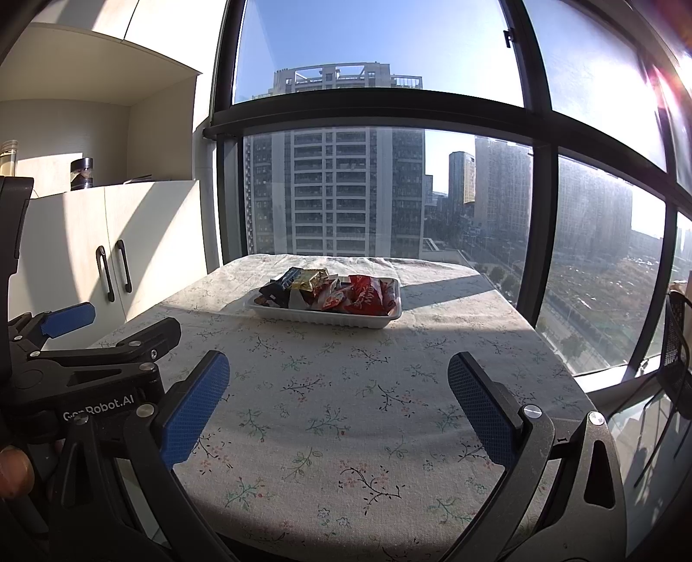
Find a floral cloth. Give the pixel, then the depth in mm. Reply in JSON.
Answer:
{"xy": [346, 380], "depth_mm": 314}

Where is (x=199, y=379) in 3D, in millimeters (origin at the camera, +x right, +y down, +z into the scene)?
(-47, 35, 78)

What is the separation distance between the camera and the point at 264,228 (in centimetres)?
96.4

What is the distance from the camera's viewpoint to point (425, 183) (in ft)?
2.670

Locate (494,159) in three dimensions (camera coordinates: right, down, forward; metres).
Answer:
(0.533, -0.405, 0.736)

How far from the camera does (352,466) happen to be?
0.193 m

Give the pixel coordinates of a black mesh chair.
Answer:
[674, 346]

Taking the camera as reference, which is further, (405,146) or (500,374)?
(405,146)

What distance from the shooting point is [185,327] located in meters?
0.421

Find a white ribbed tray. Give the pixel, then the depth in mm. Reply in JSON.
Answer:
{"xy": [328, 319], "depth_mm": 436}

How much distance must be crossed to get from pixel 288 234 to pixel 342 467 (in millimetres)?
850

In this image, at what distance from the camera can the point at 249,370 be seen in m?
0.325

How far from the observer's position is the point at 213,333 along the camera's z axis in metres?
0.412

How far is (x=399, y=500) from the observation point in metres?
0.155

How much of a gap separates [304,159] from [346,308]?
0.639 m

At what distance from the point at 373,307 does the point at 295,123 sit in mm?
648

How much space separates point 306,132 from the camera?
2.710 ft

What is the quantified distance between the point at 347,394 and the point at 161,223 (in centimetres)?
67.0

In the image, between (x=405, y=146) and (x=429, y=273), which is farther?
(x=405, y=146)

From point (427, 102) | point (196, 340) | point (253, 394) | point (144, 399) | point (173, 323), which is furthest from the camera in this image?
point (427, 102)
